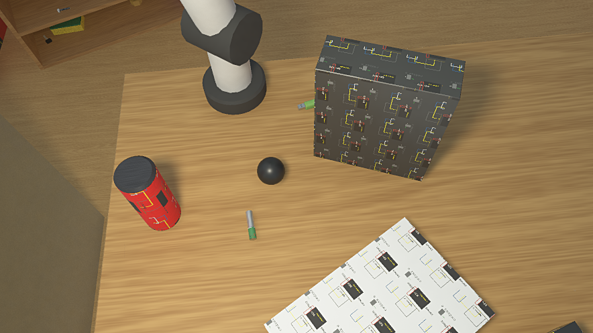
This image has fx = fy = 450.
how far away is the battery at <251, 225> from the camera in this shot
(a) 264.0 centimetres
(b) 65.2 centimetres
(c) 131.2 centimetres
(b)
How far back from the lens is the box at <382, 105>?
(a) 111.1 centimetres
(b) 28.4 centimetres
(c) 56.2 centimetres
(d) 219.9 centimetres
(c)
Check whether the distance from the camera to the can at <147, 192> exceeds 20 centimetres.
(a) No
(b) Yes
(b)
Let me know the depth of the ball at <271, 171>.
(a) 132.5 centimetres
(b) 16.4 centimetres
(c) 66.1 centimetres
(d) 33.0 centimetres
(c)
